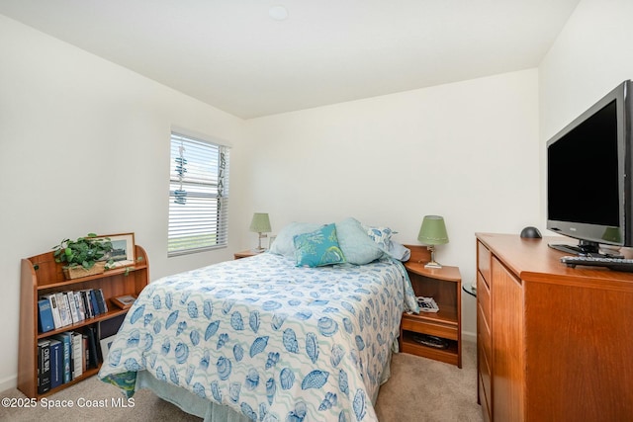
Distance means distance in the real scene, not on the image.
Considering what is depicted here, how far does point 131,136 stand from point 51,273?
1285 millimetres

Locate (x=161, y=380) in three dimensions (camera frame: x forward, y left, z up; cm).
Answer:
(148, 86, -95)

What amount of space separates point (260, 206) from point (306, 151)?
979mm

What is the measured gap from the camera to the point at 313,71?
2420 millimetres

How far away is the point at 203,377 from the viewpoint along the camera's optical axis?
1269mm

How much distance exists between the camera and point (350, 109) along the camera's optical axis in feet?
10.2

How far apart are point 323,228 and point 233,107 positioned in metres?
2.03

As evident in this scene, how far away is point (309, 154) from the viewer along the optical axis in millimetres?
3338

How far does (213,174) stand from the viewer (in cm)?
342

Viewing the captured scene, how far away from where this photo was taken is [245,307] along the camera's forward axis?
130 cm

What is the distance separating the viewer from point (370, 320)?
149 centimetres

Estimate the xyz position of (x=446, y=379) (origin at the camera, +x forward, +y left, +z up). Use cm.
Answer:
(193, -94, -122)

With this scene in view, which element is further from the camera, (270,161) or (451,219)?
(270,161)

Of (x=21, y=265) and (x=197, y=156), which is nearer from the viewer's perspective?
(x=21, y=265)

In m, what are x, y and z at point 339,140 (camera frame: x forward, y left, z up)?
(3.15, -0.28, 0.83)

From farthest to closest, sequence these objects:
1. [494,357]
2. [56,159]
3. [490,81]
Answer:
[490,81] → [56,159] → [494,357]

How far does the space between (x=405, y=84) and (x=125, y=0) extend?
228 centimetres

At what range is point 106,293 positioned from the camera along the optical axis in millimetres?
2264

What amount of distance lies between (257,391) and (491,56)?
2813mm

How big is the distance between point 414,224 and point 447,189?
1.53ft

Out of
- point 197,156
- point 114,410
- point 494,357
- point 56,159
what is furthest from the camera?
point 197,156

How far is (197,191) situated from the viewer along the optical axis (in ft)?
10.5
